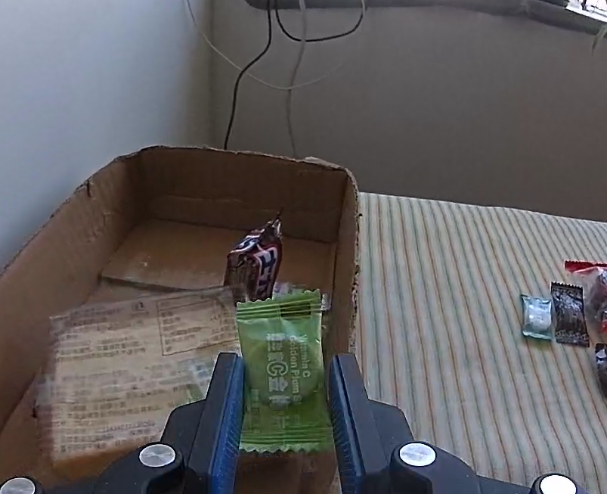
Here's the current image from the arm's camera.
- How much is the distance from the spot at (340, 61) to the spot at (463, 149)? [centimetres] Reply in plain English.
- Roughly 24cm in a straight line.
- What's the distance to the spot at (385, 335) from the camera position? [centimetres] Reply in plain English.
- The depth is 28cm.
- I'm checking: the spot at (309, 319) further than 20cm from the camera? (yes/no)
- No
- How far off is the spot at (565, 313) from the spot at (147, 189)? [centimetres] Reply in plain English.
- My estimate is 32cm.
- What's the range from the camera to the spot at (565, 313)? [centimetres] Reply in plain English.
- Approximately 29cm.
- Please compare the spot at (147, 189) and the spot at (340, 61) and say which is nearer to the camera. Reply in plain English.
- Should be the spot at (147, 189).
